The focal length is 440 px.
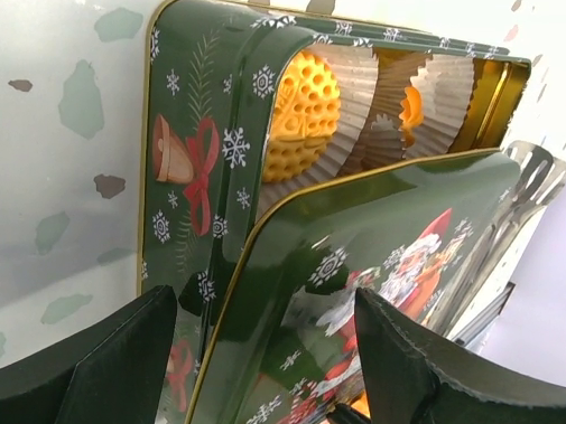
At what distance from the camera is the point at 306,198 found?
0.388 ft

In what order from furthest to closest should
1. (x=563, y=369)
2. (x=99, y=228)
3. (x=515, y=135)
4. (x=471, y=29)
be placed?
(x=563, y=369), (x=515, y=135), (x=471, y=29), (x=99, y=228)

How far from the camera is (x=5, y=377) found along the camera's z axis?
0.07 meters

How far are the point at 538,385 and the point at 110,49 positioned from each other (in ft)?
0.42

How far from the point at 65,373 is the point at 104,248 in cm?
8.2

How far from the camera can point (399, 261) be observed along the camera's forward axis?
0.539 feet

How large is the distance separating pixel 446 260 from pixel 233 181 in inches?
5.30

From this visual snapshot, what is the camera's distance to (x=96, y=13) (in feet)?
0.38

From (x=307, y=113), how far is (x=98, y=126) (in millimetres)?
69

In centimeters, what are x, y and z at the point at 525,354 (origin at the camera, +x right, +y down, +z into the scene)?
(47.0, 27.6, 82.9)

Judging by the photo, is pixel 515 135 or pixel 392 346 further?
pixel 515 135

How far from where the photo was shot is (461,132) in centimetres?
22.6

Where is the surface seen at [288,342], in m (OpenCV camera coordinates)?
(0.002, 0.042, 0.139)

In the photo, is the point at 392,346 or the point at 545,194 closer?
the point at 392,346

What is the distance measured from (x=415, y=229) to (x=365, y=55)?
0.07 metres

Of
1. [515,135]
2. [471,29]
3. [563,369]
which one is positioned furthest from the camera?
[563,369]

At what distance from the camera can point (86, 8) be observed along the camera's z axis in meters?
0.11

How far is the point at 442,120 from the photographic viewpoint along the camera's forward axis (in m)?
0.21

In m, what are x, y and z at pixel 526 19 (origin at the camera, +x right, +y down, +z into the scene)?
(0.172, -0.136, 0.306)

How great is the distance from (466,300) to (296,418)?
463 millimetres

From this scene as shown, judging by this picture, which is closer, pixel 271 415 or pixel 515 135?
pixel 271 415

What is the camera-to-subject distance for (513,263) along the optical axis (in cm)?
73.0

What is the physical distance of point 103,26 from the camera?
11.9 cm
